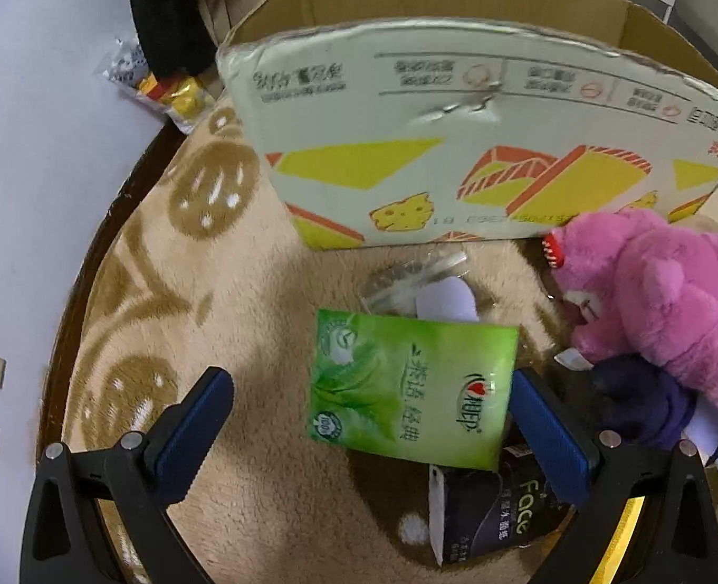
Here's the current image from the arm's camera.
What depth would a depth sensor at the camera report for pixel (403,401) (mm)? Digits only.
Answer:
104
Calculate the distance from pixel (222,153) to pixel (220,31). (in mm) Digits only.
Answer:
745
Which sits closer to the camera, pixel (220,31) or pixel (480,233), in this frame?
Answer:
pixel (480,233)
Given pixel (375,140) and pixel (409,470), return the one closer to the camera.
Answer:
pixel (375,140)
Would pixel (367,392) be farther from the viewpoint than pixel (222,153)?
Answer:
no
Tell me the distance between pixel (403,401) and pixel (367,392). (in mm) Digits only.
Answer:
13
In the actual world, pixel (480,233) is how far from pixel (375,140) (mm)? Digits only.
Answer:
78
